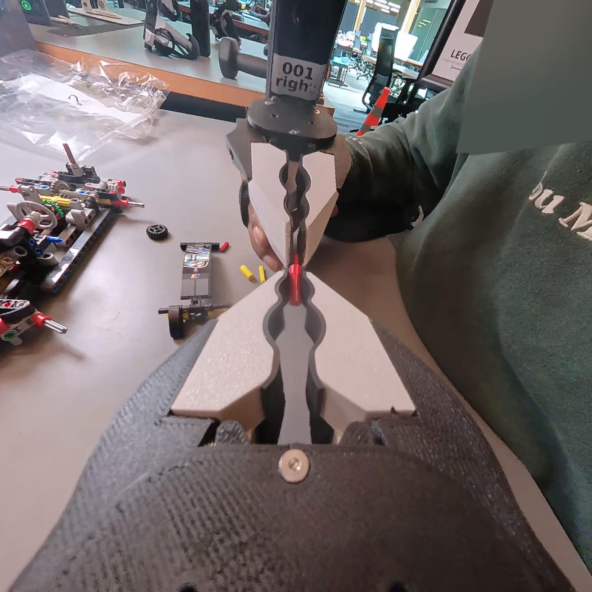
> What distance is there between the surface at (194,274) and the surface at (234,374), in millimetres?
164 millimetres
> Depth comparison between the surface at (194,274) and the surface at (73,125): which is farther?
the surface at (73,125)
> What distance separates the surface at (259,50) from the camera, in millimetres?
1071 millimetres
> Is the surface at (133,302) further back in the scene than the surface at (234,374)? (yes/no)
yes
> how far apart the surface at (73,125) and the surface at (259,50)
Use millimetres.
1099 millimetres
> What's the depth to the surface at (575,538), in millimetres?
161 millimetres
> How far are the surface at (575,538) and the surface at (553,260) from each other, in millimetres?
184 millimetres
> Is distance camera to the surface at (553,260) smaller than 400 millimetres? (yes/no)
yes
